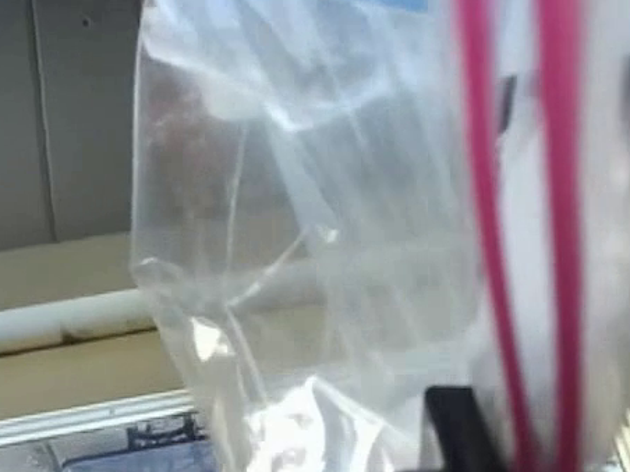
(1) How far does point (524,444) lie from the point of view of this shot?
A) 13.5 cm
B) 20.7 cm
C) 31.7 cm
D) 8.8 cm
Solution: A) 13.5 cm
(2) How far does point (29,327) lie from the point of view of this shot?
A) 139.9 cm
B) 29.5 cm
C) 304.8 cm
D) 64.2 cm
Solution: D) 64.2 cm
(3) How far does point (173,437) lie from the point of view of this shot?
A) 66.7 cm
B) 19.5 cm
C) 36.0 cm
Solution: A) 66.7 cm
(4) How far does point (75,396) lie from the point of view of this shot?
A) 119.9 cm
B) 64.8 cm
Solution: B) 64.8 cm
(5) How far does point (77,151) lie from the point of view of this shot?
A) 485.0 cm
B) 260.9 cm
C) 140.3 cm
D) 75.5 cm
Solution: D) 75.5 cm
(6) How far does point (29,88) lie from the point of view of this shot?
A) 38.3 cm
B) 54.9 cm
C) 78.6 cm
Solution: C) 78.6 cm
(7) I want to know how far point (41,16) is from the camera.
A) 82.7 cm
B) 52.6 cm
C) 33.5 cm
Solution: A) 82.7 cm
